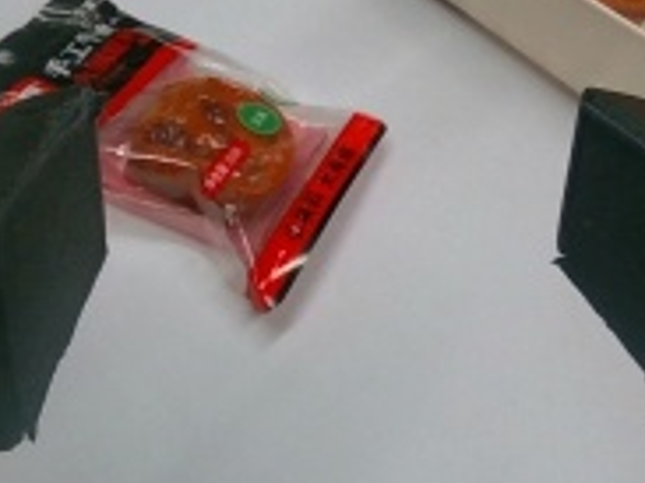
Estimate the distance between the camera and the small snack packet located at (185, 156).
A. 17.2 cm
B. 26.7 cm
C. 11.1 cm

B.

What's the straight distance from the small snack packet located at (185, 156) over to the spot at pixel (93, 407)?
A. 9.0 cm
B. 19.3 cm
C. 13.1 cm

A.

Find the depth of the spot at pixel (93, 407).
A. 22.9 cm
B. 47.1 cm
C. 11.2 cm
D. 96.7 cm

A.

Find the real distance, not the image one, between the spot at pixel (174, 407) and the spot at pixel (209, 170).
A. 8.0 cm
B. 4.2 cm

A.

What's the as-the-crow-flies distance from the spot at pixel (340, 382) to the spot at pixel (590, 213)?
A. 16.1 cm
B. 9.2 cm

A.

